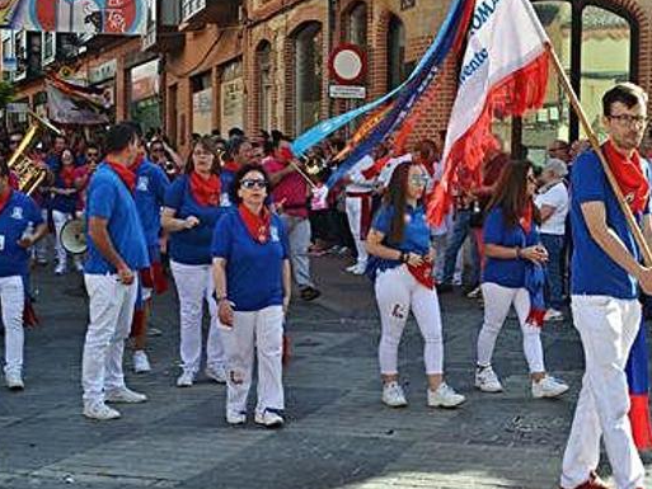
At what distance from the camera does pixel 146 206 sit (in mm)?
10285

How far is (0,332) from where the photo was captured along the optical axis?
1268cm

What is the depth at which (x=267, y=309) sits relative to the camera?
8.10 m

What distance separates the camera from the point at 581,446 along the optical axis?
6.16 meters

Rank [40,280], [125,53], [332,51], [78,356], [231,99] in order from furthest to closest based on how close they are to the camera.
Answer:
[125,53] → [231,99] → [332,51] → [40,280] → [78,356]

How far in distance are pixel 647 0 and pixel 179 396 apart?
11.5 meters

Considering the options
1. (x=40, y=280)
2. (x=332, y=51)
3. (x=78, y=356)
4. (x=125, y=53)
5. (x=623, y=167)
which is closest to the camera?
(x=623, y=167)

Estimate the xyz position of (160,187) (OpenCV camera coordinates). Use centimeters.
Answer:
(-137, -48, 1039)

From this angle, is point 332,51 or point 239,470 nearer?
point 239,470

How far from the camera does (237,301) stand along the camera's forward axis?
8.10m

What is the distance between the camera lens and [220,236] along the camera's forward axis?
811 centimetres

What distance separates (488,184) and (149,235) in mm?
3914

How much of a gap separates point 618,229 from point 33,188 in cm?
953

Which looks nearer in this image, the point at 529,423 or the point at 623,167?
the point at 623,167

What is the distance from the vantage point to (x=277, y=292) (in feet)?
26.7

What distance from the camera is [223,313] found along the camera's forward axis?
7947 mm

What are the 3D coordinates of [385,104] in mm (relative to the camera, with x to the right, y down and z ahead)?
(409, -957, 8554)

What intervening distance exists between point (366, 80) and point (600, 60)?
15.0 ft

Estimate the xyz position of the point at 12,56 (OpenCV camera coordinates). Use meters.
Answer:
(-16.08, -9.63, 64.01)

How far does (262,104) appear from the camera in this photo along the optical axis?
2850 cm

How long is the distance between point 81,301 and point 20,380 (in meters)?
5.57

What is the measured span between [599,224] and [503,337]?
5832 millimetres
